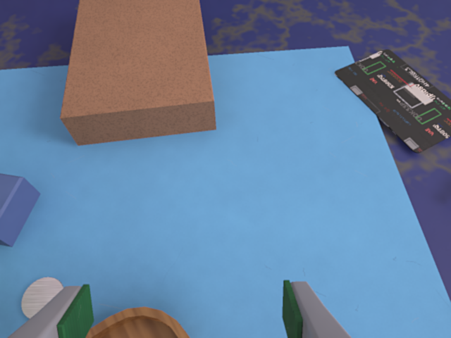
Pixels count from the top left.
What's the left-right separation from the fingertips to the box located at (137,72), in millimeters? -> left: 41 millimeters
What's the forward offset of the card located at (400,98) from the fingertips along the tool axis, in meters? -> approx. 0.134 meters
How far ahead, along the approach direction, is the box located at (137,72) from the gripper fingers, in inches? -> approx. 4.7 inches
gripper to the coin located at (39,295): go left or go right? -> left
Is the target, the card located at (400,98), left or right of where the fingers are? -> right
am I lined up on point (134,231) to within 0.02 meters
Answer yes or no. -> no
